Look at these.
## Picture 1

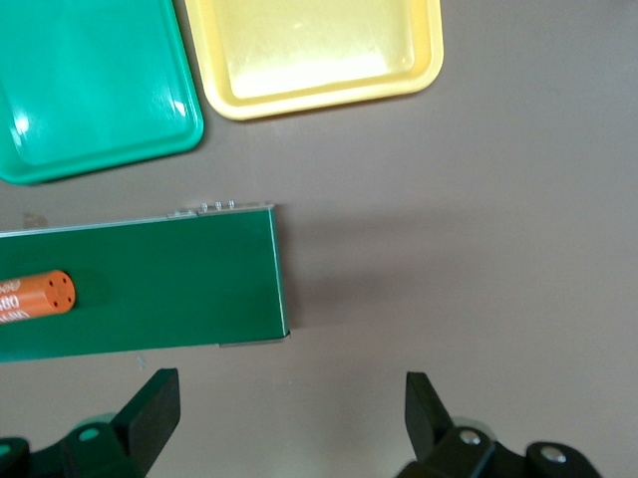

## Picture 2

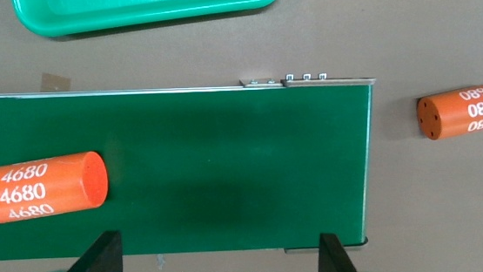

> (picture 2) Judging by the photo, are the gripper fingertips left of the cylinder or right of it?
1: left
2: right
2
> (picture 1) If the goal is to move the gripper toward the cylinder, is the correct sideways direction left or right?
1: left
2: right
1
